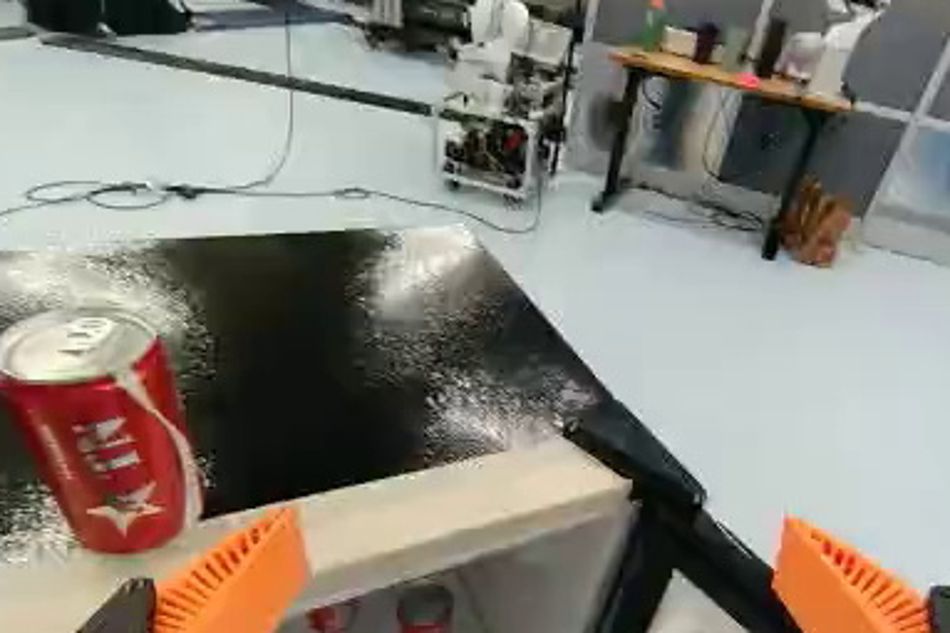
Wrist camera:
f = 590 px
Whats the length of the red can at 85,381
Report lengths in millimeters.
I make the red can at 85,381 about 130 mm.

